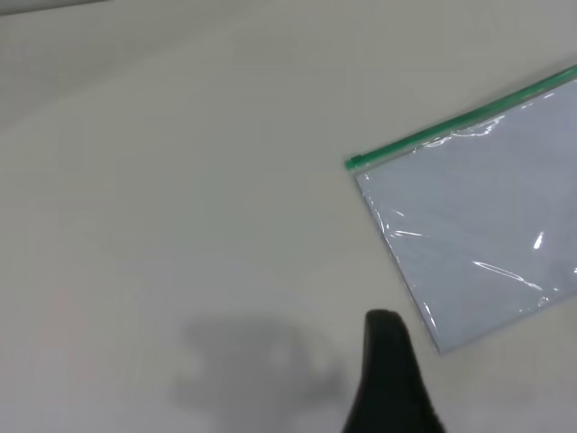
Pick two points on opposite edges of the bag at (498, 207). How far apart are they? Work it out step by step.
True size ≈ 23.4 cm
Edge pixels: (460, 115), (541, 308)
Apparent size = √((541 - 460)² + (308 - 115)²) = 209 px
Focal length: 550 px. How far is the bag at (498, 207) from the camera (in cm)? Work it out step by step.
Distance = focal length · true size / apparent size = 550 · 23.4 / 209 = 61.6 cm
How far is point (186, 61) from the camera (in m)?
0.65
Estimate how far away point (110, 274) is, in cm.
60.7
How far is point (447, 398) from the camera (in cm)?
58.9
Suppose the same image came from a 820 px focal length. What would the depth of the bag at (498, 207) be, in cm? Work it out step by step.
Distance = focal length · true size / apparent size = 820 · 23.4 / 209 = 91.8 cm
